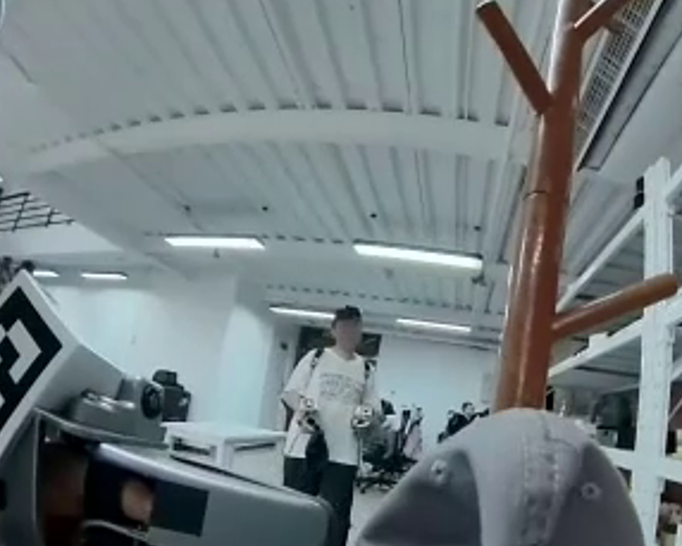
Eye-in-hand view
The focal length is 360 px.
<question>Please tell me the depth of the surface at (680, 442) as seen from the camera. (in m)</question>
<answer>Maybe 0.66 m.</answer>
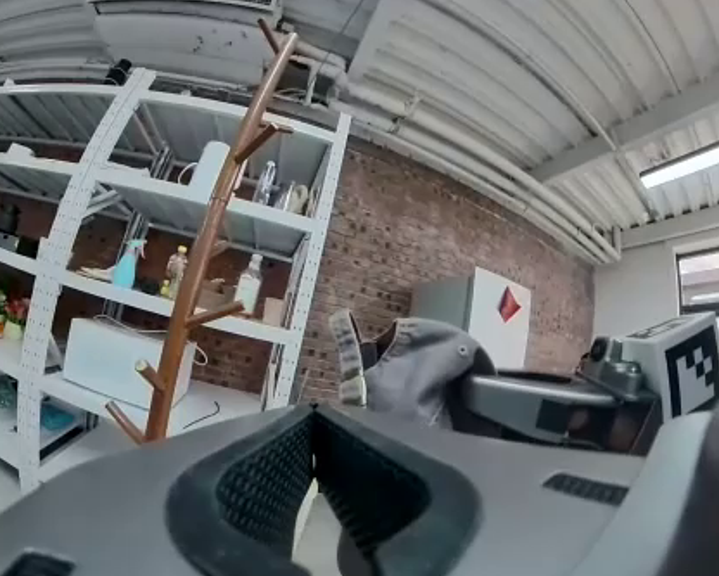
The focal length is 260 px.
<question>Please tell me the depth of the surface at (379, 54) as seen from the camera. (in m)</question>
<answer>Maybe 1.44 m.</answer>
